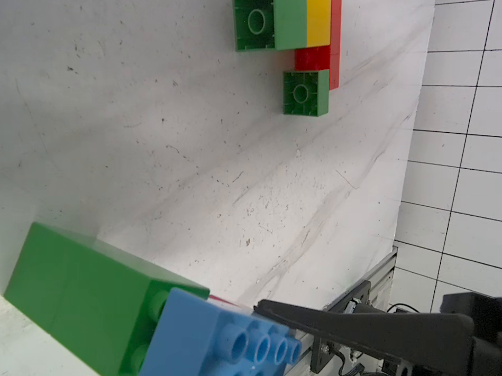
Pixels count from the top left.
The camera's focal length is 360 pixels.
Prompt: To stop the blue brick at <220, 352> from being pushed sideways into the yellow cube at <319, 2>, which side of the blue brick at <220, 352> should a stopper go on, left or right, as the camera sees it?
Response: right

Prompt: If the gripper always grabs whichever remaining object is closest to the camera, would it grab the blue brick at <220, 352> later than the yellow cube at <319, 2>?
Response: no

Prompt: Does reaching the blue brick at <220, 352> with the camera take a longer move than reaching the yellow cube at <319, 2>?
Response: no

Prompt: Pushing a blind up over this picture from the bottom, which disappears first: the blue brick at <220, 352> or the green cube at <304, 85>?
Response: the blue brick

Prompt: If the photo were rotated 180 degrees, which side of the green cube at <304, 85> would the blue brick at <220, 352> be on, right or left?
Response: right

